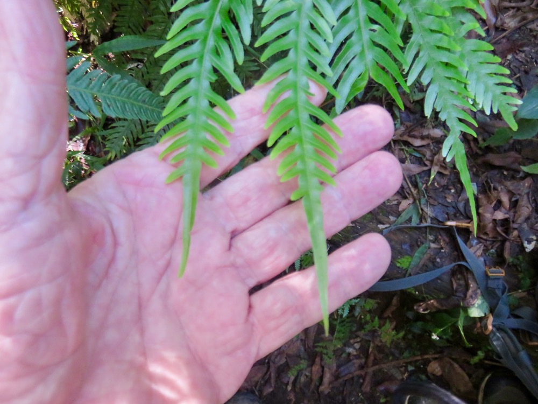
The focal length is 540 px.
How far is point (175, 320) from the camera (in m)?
0.493
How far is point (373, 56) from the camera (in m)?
0.488
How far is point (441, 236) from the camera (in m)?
0.694
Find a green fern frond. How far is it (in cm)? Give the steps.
Position in the image: (110, 94)
Opposite edges: (67, 78), (160, 112)
Size in the image = √((160 − 67)² + (112 − 78)²) = 99 px
Real size ≈ 10.0 cm
Distance = focal length × real size / size in the image = 540 × 10.0 / 99 = 54.5 cm
